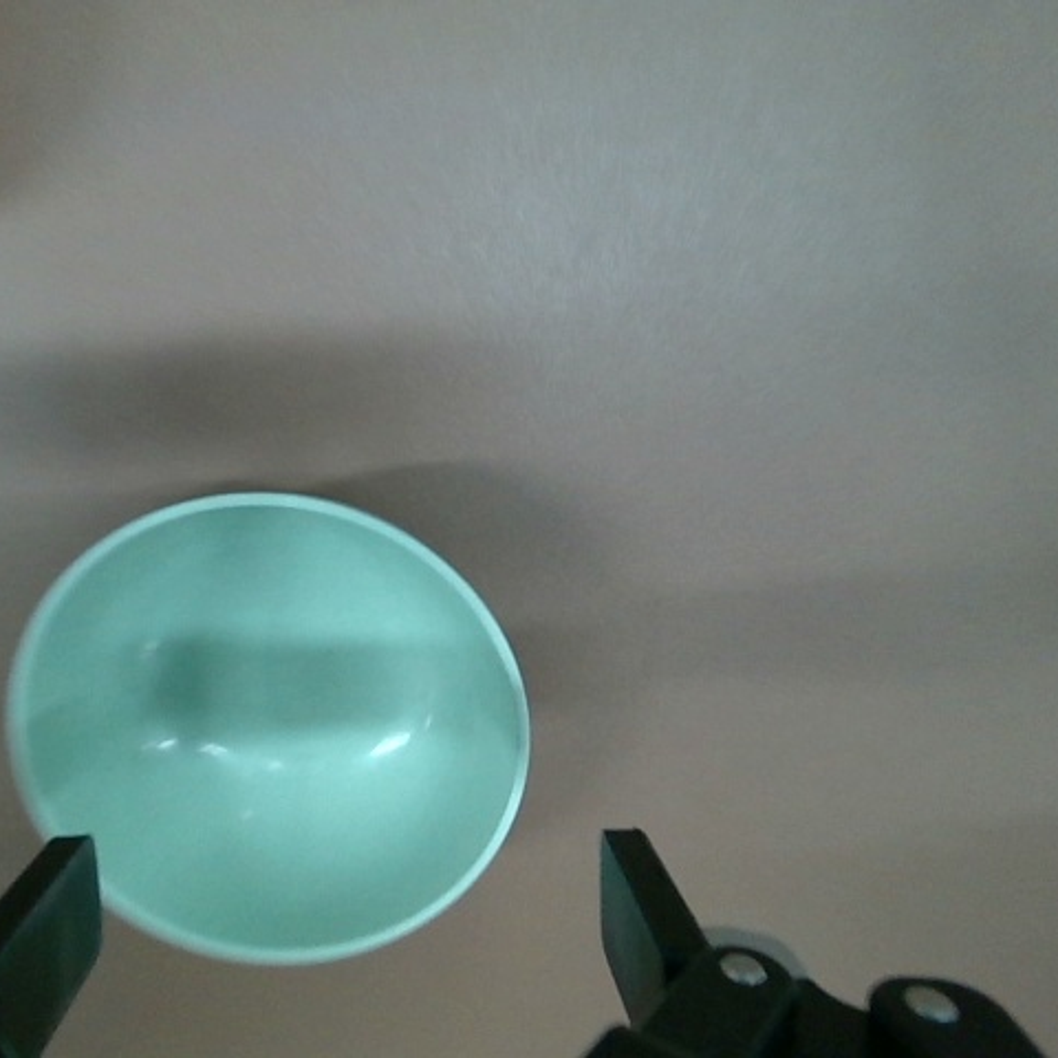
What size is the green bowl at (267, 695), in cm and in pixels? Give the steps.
Real size: about 14.6 cm
Opposite edges: (9, 728), (527, 728)
Size in pixels = 527 - 9 = 518 px
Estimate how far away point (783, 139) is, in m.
0.233
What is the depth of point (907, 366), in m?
0.249
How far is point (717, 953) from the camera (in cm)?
10.9
